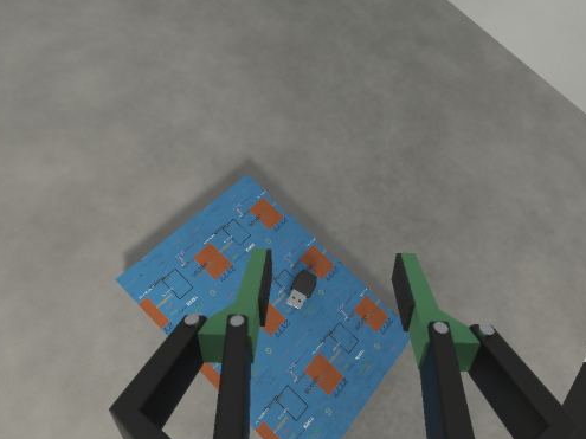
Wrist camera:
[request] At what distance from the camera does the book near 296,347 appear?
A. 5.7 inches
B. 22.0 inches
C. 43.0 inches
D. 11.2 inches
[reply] D. 11.2 inches
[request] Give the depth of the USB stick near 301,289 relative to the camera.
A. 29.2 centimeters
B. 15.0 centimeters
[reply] A. 29.2 centimeters
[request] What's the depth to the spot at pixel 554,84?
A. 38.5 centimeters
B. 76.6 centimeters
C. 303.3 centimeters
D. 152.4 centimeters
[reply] D. 152.4 centimeters
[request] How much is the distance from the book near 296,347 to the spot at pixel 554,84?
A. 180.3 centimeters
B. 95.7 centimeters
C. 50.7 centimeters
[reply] A. 180.3 centimeters
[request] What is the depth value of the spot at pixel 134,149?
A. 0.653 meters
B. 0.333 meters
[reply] B. 0.333 meters
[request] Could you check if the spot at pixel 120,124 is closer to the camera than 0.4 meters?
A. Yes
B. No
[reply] A. Yes
